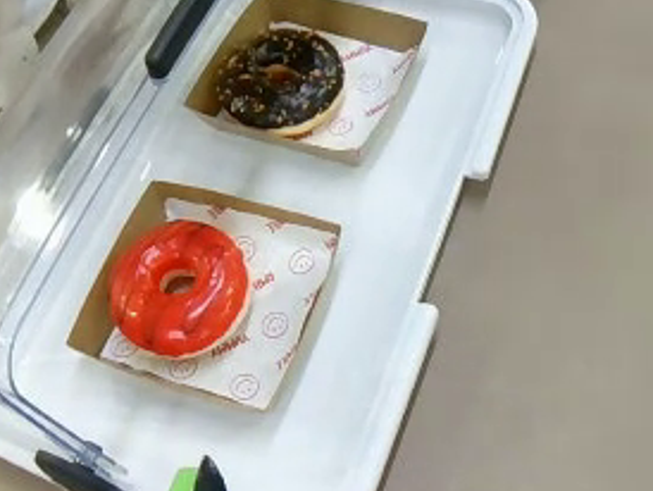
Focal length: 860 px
depth at the red donut at (x=179, y=291): 53.0 cm.
the chocolate donut at (x=280, y=84) or the white tray at (x=301, y=461) in front: The white tray.
Distance (the red donut at (x=179, y=291), the chocolate donut at (x=280, y=84)): 17.2 cm.
